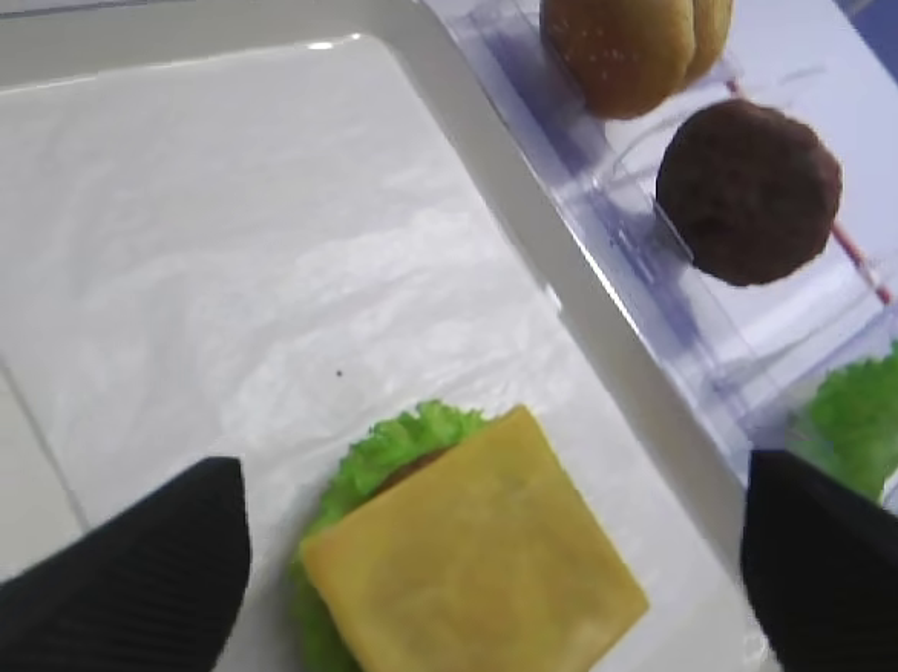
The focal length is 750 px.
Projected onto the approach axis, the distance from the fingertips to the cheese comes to 81 millimeters.
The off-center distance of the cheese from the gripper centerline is 4 millimeters to the left.
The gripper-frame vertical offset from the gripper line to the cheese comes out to 85 millimeters down.
